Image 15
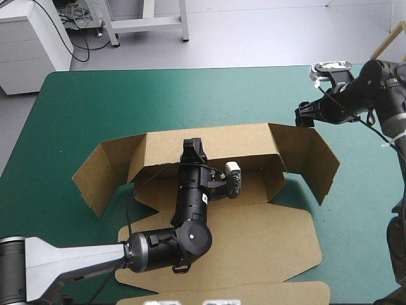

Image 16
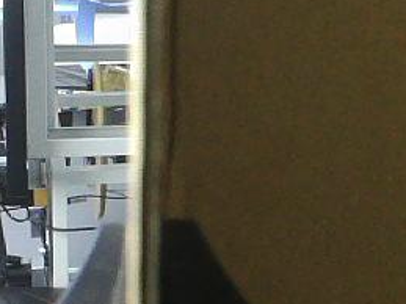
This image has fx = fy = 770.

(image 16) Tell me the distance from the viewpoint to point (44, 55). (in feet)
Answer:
4.9 feet.
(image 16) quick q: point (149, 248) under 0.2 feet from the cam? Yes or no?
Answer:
No.
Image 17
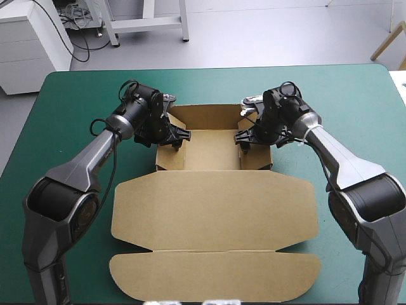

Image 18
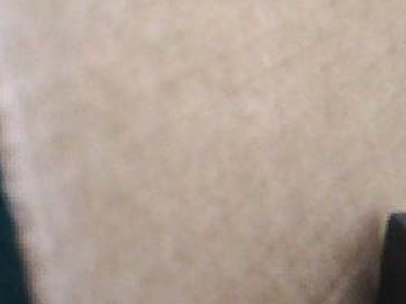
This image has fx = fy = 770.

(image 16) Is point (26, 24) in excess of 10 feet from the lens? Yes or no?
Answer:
No.
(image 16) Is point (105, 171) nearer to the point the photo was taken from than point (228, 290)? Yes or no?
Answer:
No.
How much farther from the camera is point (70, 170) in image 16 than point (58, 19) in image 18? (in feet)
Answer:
5.4 feet.
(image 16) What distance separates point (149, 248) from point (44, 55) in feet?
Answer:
4.8 feet.
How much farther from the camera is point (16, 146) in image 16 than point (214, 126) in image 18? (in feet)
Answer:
4.7 feet.
